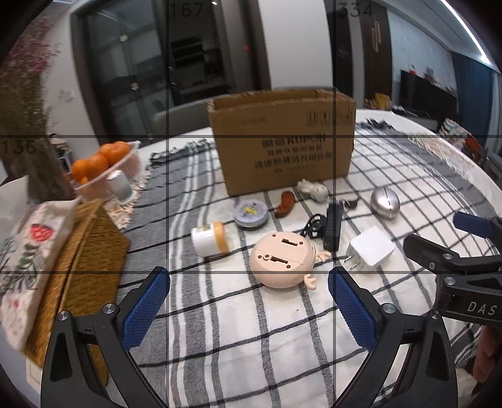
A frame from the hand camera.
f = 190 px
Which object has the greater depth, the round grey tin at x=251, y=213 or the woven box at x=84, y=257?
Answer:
In this photo, of the round grey tin at x=251, y=213 and the woven box at x=84, y=257, the more distant one is the round grey tin.
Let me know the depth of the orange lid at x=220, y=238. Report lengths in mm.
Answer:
The z-distance from the camera to the orange lid at x=220, y=238 is 226 mm.
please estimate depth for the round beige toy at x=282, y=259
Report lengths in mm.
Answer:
The camera sees the round beige toy at x=282, y=259 at a depth of 190 mm.
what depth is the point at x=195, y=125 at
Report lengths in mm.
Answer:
Seen from the camera, the point at x=195, y=125 lies at a depth of 703 mm.
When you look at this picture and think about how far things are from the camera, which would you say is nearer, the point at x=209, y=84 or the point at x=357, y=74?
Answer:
Of the point at x=209, y=84 and the point at x=357, y=74, the lower depth value goes to the point at x=357, y=74.
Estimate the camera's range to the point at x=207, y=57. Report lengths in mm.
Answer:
Measured from the camera, the point at x=207, y=57 is 2561 mm away.
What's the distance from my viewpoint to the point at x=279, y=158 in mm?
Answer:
The distance between the camera and the point at x=279, y=158 comes out to 288 mm.
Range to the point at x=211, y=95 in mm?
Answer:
The depth of the point at x=211, y=95 is 2881 mm.
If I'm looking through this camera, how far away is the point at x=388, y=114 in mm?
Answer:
The point at x=388, y=114 lies at roughly 720 mm from the camera.
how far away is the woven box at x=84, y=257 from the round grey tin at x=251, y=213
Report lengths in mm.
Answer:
The vector from the round grey tin at x=251, y=213 to the woven box at x=84, y=257 has a length of 234 mm.
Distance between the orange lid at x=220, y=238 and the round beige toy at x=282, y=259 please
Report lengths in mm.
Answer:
Measured in 3D, the distance from the orange lid at x=220, y=238 to the round beige toy at x=282, y=259 is 79 mm.
